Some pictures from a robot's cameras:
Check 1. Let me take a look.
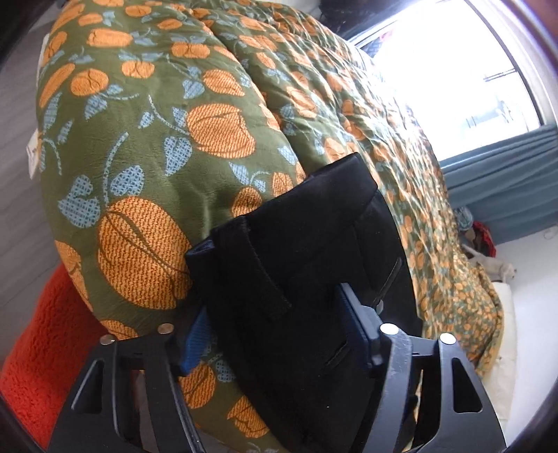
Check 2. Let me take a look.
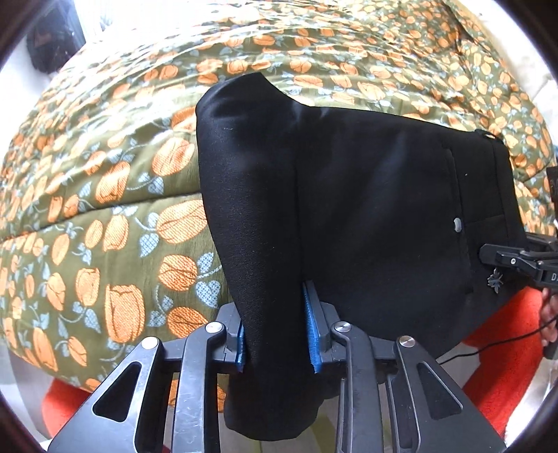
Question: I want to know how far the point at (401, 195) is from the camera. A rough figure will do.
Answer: 5 inches

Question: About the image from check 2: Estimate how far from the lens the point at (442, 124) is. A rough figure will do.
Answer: 10 inches

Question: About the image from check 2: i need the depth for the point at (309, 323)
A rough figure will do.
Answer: 3 inches

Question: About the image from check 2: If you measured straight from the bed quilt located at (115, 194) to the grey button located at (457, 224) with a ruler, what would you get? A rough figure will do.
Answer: 13 inches

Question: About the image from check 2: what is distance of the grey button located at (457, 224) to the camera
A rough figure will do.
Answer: 5 inches

